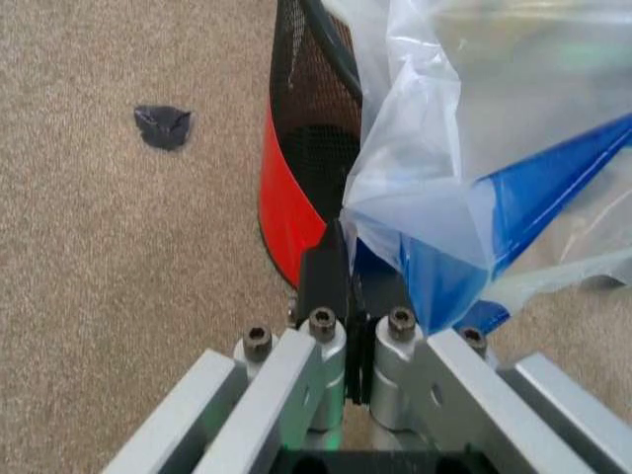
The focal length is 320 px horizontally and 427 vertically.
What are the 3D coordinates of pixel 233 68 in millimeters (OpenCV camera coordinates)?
(-110, -175, 436)

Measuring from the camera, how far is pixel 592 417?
6.5 centimetres

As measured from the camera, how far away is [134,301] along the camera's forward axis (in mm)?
327

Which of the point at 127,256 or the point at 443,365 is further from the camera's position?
the point at 127,256

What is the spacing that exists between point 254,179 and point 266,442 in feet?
1.170

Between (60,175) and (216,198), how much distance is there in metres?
0.161

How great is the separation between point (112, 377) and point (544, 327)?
1.854 feet

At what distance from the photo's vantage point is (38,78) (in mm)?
358

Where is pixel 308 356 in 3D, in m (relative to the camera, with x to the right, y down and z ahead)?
(-0.001, 0.021, 0.077)

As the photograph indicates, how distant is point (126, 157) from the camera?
36.3 cm

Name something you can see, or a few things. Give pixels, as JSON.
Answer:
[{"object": "blue strip", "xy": [513, 189]}]

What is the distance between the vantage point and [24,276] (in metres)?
0.306

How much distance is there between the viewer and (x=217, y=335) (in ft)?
1.117

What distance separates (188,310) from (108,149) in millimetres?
167

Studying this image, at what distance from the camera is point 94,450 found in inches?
11.27

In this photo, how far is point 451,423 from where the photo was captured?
0.072 meters

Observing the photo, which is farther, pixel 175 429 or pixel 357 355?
pixel 357 355

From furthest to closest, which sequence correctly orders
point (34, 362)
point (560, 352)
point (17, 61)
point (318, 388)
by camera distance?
point (560, 352), point (17, 61), point (34, 362), point (318, 388)
